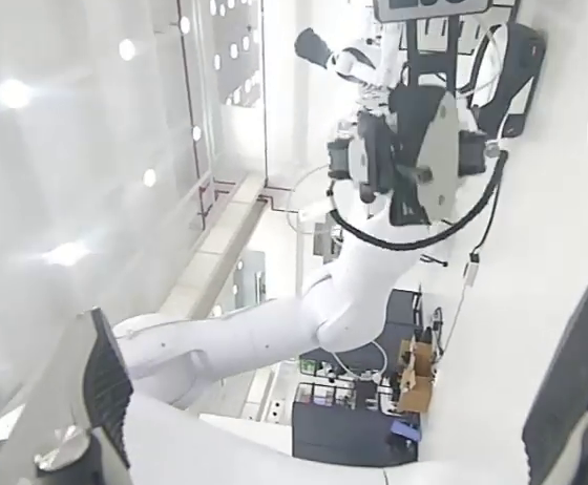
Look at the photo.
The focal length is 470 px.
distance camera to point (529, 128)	2.9 m
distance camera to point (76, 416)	0.1 m
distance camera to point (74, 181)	5.9 m
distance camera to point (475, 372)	3.3 m
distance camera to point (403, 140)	0.2 m
